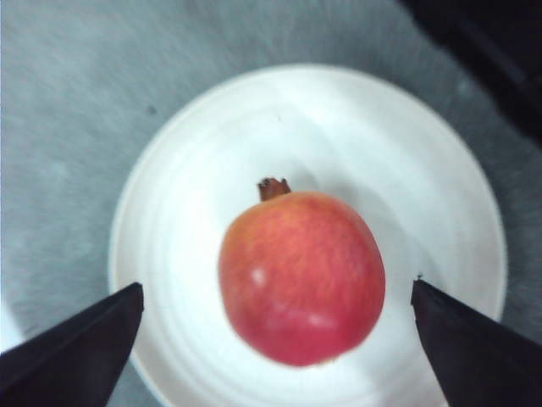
Say the depth of point [61, 69]. 26.2 cm
Is the camera more than 10 cm away from point [393, 141]? yes
Tell me how far into the scene point [285, 384] sits, measured from the camera. 21.0 cm
